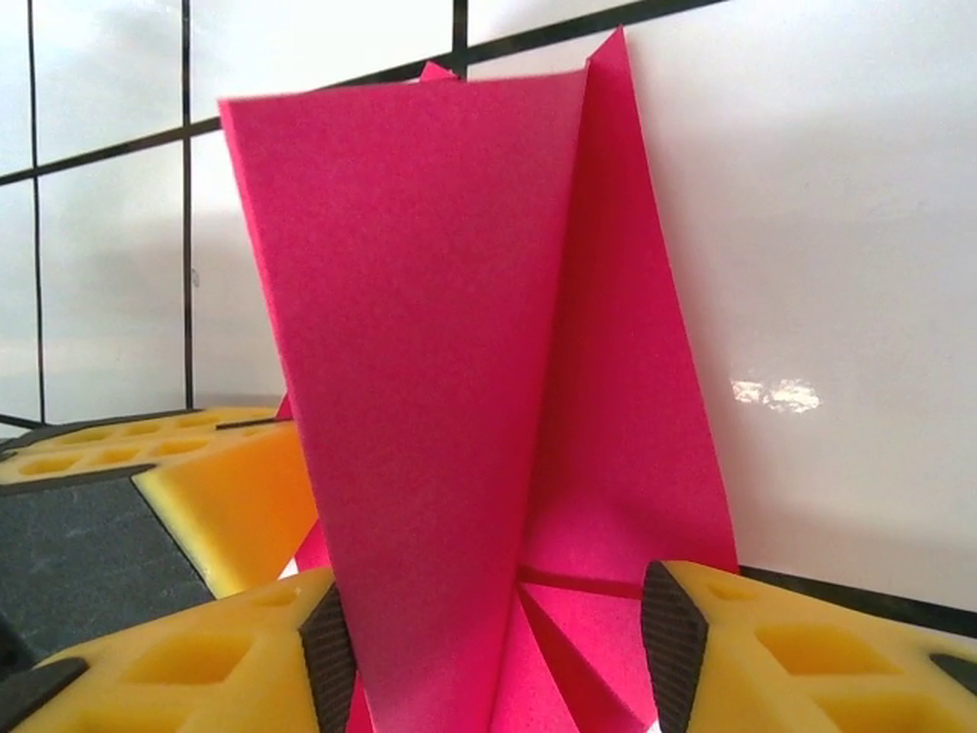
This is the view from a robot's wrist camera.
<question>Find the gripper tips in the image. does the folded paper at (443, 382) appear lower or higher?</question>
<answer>higher</answer>
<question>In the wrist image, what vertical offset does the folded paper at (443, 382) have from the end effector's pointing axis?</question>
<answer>35 mm up</answer>
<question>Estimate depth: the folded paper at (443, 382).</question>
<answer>81 mm</answer>
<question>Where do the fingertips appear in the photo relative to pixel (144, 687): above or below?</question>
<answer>above</answer>
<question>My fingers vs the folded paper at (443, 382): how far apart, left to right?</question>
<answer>8 mm left</answer>
